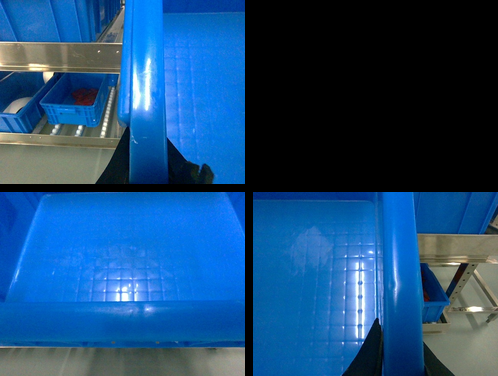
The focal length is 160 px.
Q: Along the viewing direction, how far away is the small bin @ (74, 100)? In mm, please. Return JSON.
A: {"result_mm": 1135}
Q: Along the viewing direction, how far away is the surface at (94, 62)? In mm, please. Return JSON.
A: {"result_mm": 498}
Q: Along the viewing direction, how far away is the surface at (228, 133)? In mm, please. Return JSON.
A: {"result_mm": 216}
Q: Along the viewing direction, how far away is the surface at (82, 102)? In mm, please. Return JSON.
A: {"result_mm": 1089}
